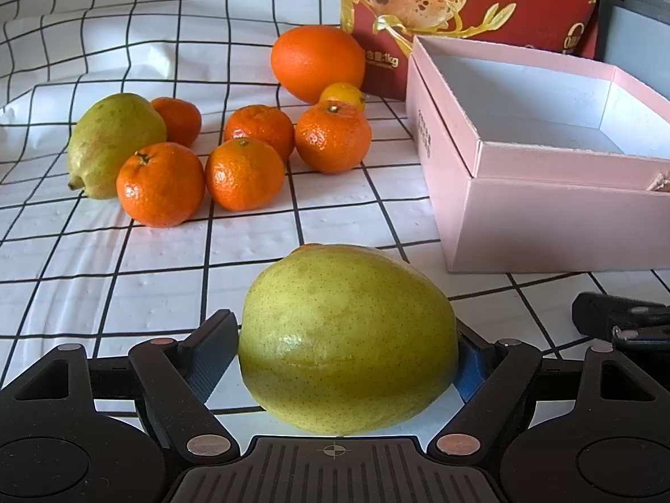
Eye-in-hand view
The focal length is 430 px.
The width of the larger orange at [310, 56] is 0.072 meters.
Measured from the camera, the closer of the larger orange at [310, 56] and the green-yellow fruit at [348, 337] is the green-yellow fruit.
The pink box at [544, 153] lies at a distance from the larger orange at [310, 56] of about 0.216 meters.
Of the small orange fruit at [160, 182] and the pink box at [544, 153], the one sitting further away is the small orange fruit.
